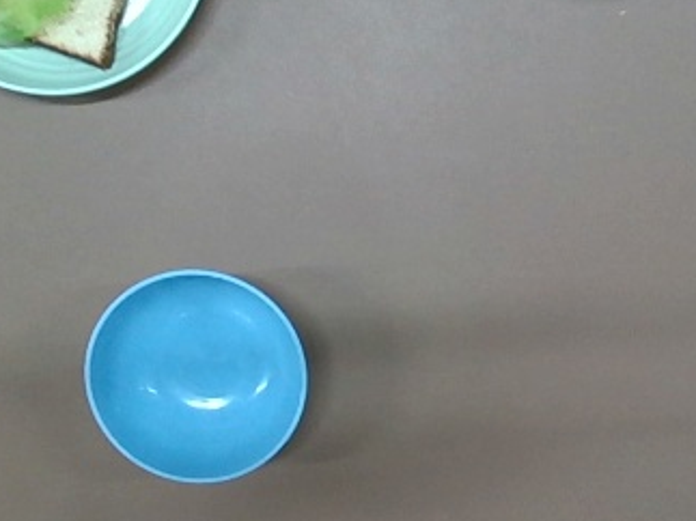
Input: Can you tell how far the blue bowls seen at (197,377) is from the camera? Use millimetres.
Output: 551 mm
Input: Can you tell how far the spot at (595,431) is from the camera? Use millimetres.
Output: 567 mm
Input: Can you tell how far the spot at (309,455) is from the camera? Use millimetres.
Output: 572 mm
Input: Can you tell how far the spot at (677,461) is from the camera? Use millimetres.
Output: 569 mm
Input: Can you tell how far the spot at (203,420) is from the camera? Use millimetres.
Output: 548 mm
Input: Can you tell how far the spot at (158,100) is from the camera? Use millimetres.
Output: 545 mm
